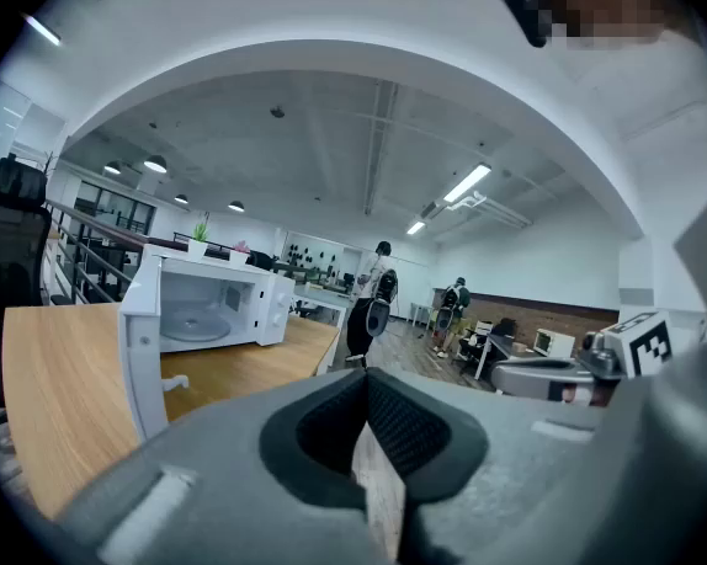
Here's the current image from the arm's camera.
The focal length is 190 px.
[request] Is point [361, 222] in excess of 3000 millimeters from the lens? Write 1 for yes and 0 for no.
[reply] 1
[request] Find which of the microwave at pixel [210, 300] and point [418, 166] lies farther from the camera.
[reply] Point [418, 166], it's more distant.
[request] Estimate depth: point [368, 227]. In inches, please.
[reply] Around 205.9 inches.
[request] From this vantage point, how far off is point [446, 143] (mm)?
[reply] I'd say 2230 millimeters.
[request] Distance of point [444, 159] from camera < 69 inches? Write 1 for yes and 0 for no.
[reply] 0
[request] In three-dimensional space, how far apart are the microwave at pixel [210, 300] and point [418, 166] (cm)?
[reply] Around 366.4 centimeters.
